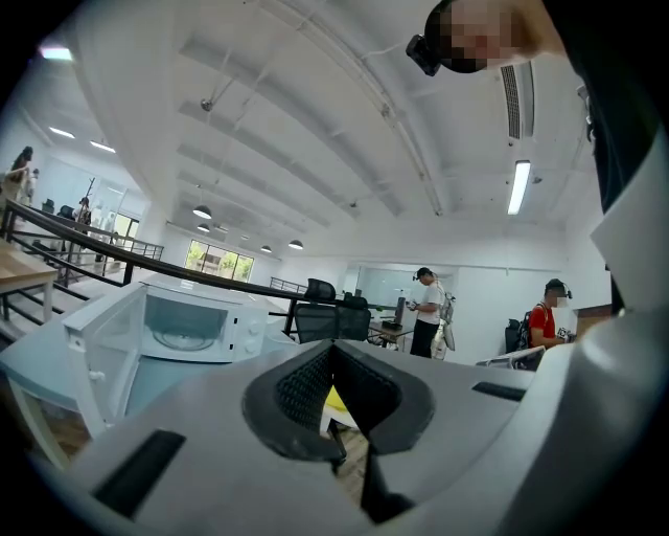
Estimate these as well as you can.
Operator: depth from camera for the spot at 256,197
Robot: around 468.9 cm
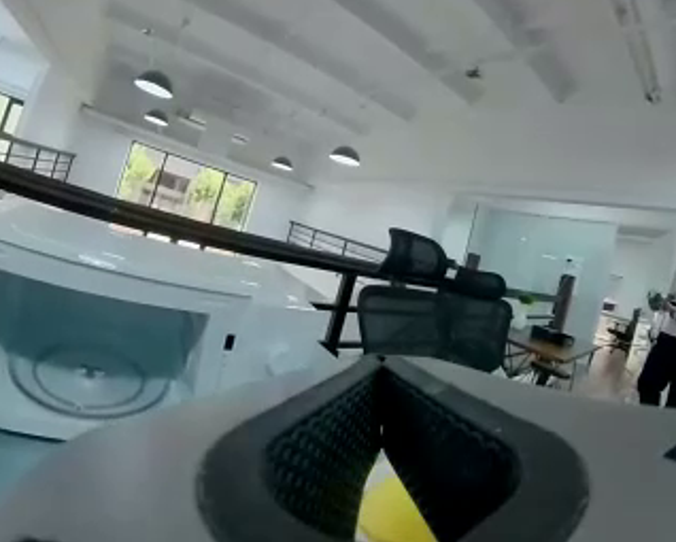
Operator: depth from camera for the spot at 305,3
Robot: around 305.9 cm
